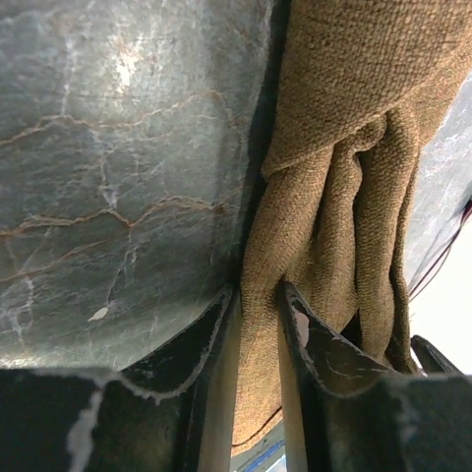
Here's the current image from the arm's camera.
so is the napkin located at (349, 98) left of the tool tip or what
Reply YES or NO.

NO

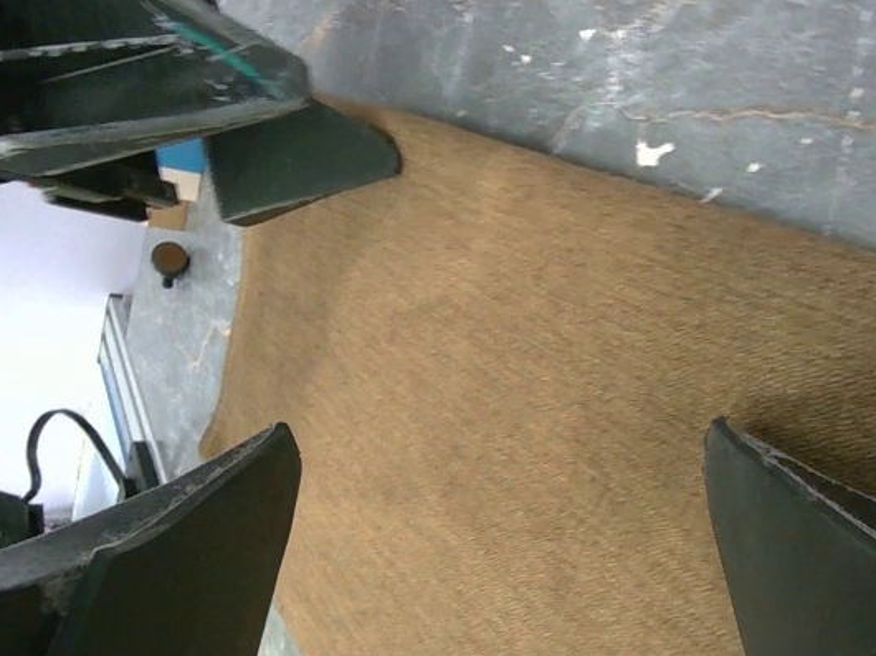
so is the napkin located at (604, 456) left of the tool tip or what
Reply YES or NO.

NO

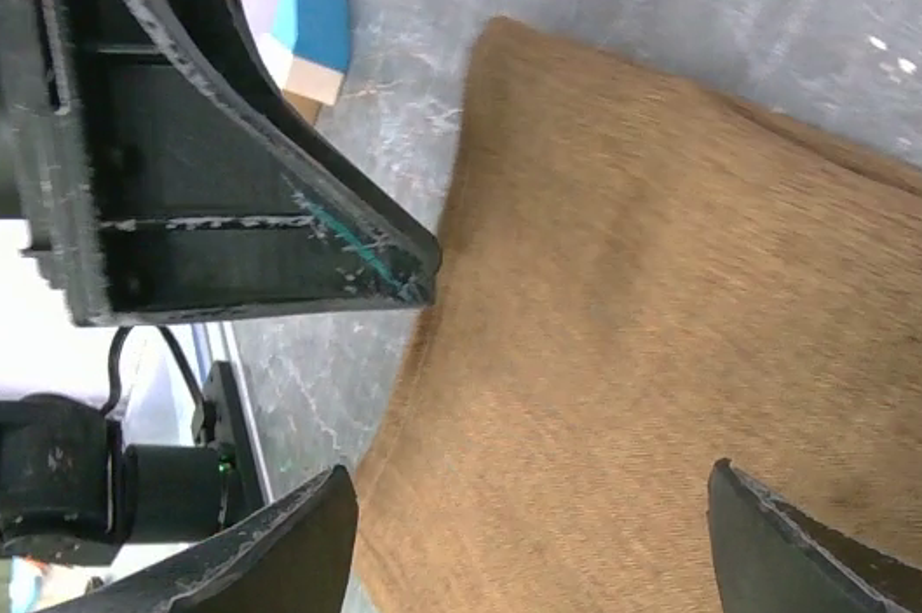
so is the small blue-and-wood block located at (312, 30) left of the tool tip or what
Reply YES or NO.

YES

